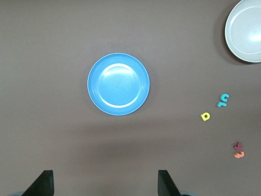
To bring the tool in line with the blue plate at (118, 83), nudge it right.
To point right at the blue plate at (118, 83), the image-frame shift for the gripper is up.
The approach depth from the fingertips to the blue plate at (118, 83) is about 16.9 inches.
